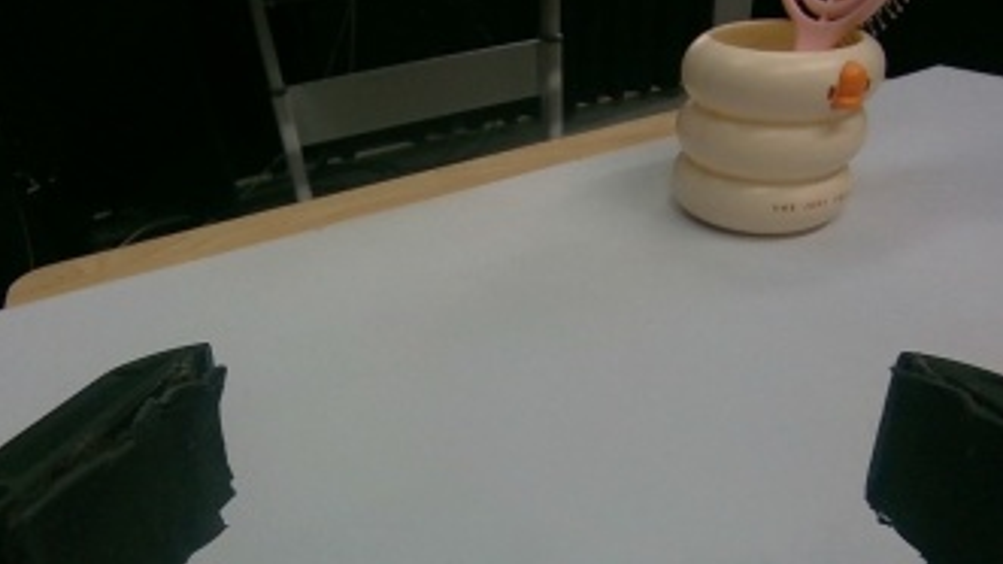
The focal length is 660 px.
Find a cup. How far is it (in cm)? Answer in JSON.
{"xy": [780, 128], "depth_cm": 34.1}
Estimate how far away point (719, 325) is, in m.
0.314
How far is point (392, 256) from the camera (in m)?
0.393
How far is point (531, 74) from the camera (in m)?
1.861
